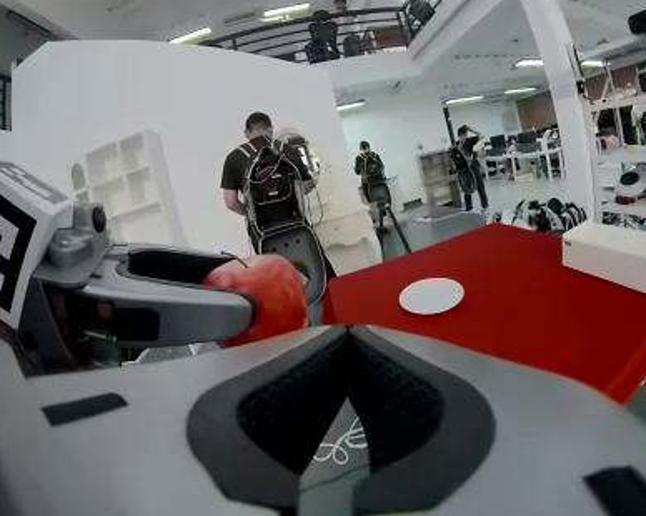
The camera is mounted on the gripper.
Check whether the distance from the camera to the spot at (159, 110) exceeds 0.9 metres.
yes
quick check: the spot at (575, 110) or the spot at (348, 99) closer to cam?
spot at (575, 110)
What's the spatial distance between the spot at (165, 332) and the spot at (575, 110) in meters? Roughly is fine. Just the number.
2.6
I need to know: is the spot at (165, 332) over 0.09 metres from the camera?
yes
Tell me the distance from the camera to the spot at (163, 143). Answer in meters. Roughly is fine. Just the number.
2.0
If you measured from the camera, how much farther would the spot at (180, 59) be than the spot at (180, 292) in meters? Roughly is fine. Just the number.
1.6
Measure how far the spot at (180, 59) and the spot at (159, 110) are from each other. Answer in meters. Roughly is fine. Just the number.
0.5
